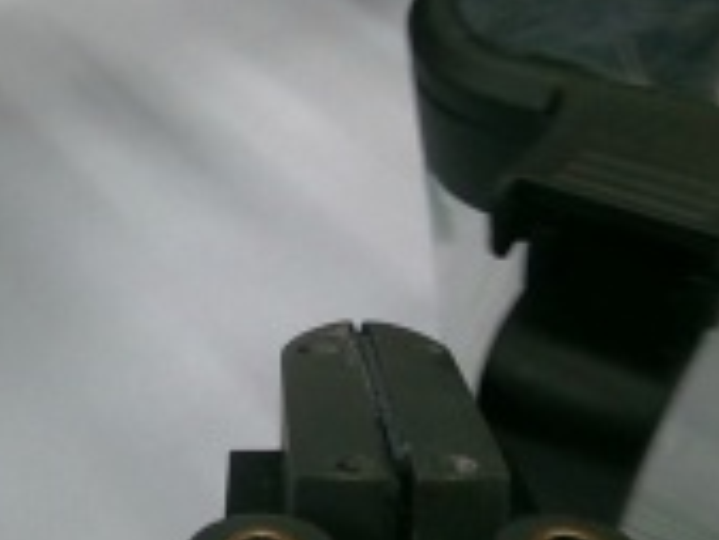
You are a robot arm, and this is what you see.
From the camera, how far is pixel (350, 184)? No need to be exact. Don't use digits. Twenty-two centimetres
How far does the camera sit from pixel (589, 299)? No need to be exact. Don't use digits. Eight centimetres
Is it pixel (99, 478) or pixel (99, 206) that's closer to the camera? Pixel (99, 478)
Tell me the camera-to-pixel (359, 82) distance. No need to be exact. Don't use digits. Twenty-four centimetres
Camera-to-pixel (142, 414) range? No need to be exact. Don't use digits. Eighteen centimetres
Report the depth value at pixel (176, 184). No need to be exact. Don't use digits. Twenty-three centimetres
